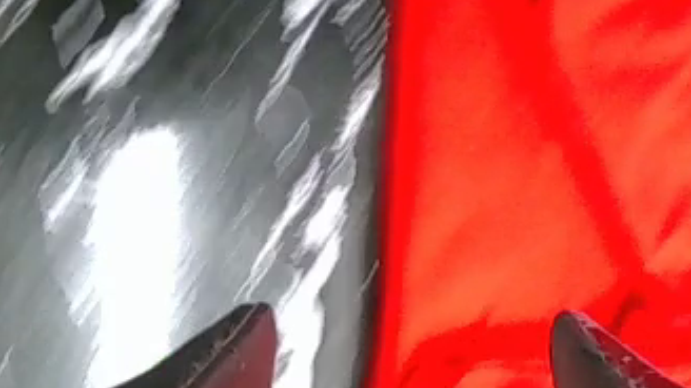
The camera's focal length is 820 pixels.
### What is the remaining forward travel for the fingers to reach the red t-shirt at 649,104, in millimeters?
141 mm

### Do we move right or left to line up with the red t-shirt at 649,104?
Right

